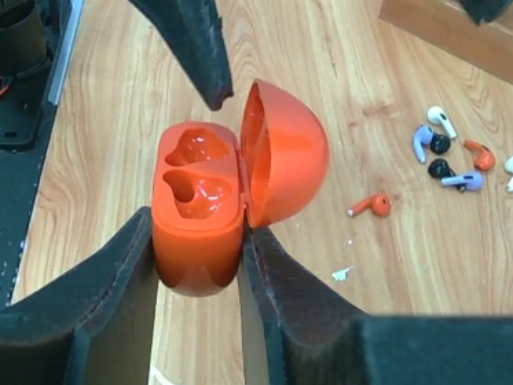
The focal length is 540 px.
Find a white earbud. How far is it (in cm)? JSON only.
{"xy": [436, 114], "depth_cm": 46.0}
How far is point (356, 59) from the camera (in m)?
0.517
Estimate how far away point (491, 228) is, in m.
0.404
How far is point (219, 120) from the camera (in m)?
0.461
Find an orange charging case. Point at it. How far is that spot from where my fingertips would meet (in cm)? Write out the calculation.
Where the fingertips would meet: at (199, 222), depth ≈ 14.9 cm
Orange charging case: at (213, 179), depth ≈ 12.3 cm
Forward = object depth - fingertip depth = 12.3 - 14.9 = -2.6 cm
Right of the fingertips ≈ 0.4 cm
Down from the fingertips ≈ -1.3 cm
Distance = sqrt(forward^2 + right^2 + down^2) = sqrt((-2.6)^2 + 0.4^2 + (-1.3)^2) = 2.9 cm
